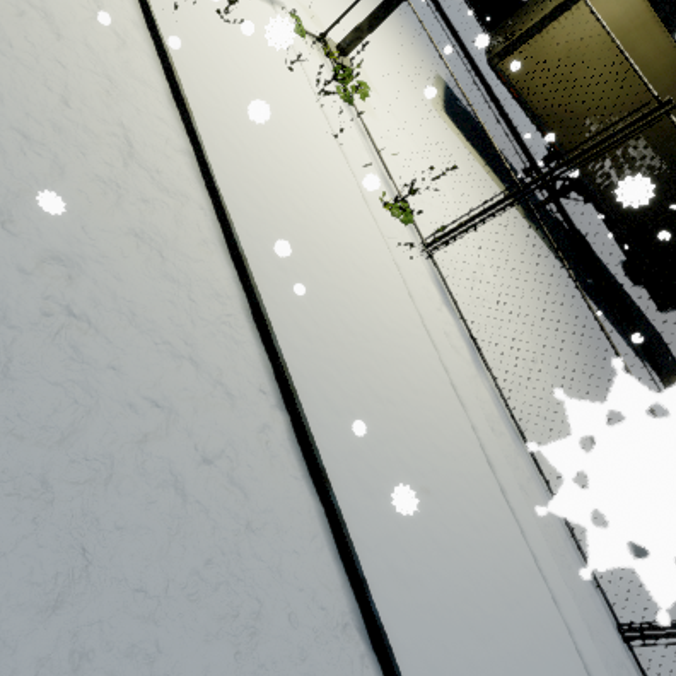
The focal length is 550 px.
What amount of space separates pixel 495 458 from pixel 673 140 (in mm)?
9302

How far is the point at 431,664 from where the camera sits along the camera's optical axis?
13.4 feet

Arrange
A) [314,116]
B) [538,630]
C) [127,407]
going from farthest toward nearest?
[314,116] → [538,630] → [127,407]

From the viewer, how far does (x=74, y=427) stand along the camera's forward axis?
2.87 m

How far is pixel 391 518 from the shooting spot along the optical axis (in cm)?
443

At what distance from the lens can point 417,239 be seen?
7.68 metres

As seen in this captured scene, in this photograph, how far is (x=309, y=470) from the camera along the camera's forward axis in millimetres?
4142

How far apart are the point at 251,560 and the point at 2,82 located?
11.8ft

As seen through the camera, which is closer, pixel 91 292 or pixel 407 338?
pixel 91 292

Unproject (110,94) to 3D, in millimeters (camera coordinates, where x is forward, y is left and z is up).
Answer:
(4116, 1887, 2014)

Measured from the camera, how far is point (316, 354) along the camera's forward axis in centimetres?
458

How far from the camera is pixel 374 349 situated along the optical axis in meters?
5.29

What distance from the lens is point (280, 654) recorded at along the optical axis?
11.0 feet

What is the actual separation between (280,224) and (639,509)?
4.68m

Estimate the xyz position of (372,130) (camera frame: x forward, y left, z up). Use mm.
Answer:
(8318, -504, 3228)

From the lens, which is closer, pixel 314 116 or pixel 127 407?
pixel 127 407

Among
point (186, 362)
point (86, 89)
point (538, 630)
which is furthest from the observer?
point (538, 630)

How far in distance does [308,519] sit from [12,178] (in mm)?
3018

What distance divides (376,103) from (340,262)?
4.85 meters

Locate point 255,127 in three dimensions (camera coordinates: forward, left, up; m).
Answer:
(5.38, 0.87, 2.18)

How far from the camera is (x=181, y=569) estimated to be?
305cm

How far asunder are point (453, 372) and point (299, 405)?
2.41m

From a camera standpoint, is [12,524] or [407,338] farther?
[407,338]
